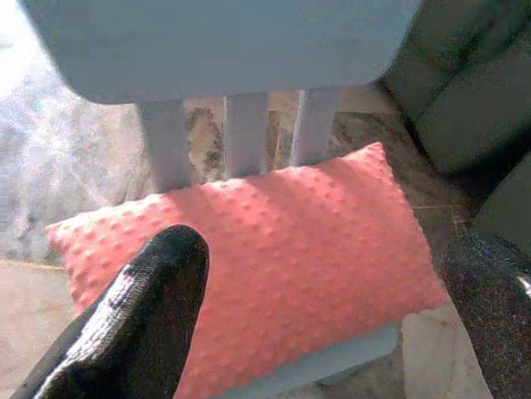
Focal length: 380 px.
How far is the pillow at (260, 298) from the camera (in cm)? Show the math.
True size ≈ 21.2 cm
Opposite edges: (212, 183), (287, 361)
Size in pixels = sqrt((287 - 212)^2 + (361 - 183)^2) = 193 px
Distance = focal length * true size / size in pixels = 380 * 21.2 / 193 = 41.7 cm
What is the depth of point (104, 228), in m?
0.389
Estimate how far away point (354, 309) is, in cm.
40.3
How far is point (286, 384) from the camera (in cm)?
42.2
